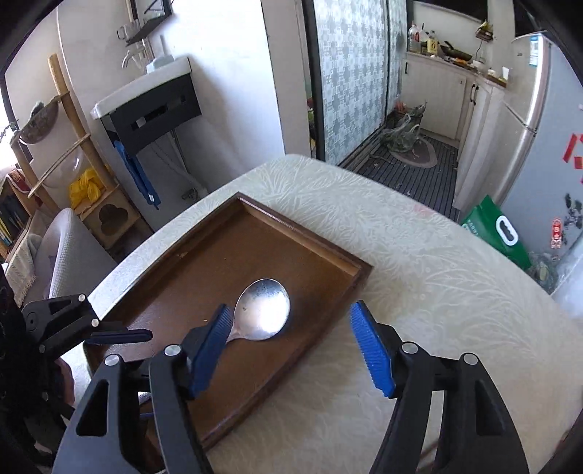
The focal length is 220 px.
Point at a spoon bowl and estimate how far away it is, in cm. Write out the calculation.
Pixel: (262, 310)
Edges: (255, 341), (269, 278)
Size in the image = √((269 − 255)² + (341 − 278)²) = 65 px
Real size ≈ 5.2 cm
Distance = focal length × real size ÷ size in the image = 220 × 5.2 ÷ 65 = 17.6 cm
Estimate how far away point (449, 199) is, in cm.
102.4
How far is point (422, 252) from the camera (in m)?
0.21
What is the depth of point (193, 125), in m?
0.80
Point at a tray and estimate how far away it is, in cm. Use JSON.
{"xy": [321, 248], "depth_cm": 20.4}
